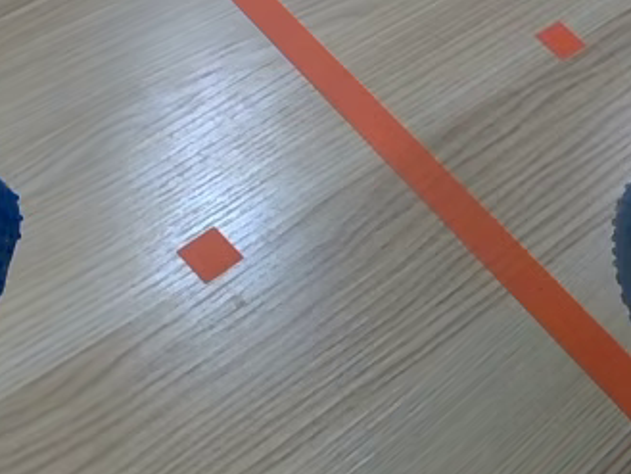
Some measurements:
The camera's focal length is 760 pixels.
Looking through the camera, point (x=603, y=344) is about 32 cm away.
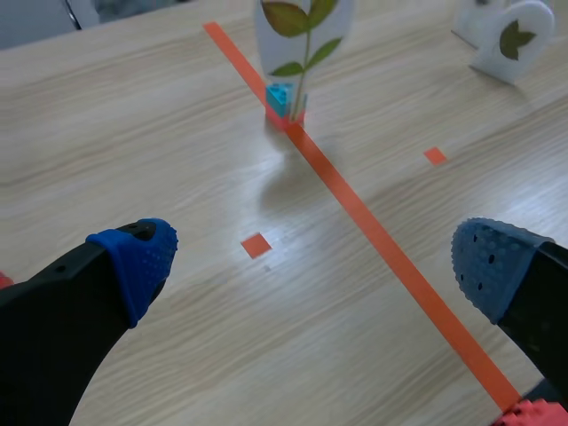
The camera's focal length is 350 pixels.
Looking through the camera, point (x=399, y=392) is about 26 cm away.
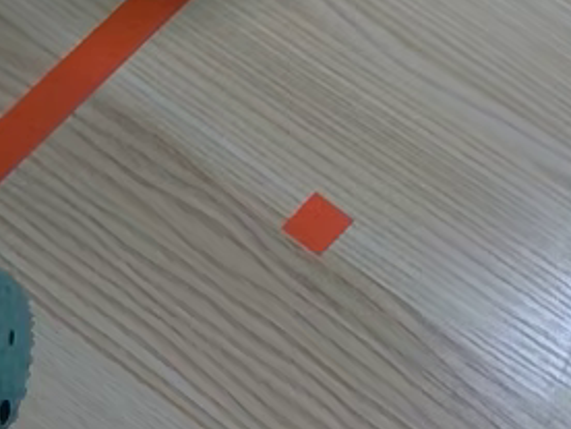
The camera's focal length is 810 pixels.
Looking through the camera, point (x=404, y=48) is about 35 cm away.
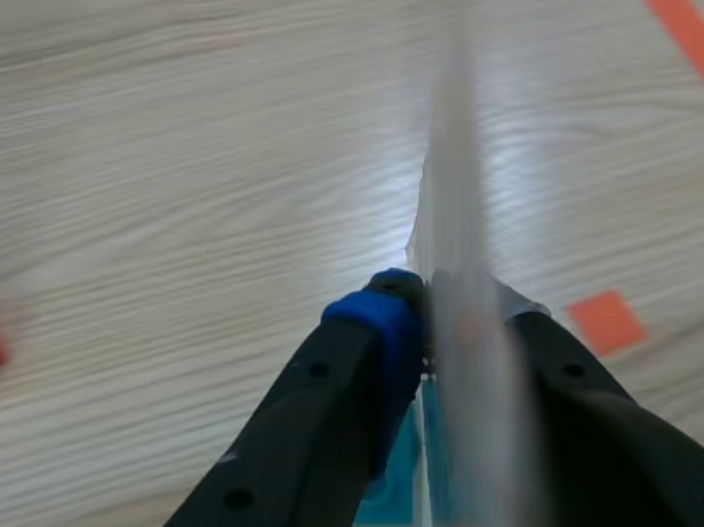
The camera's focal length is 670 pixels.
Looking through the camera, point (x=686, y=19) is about 29 cm away.
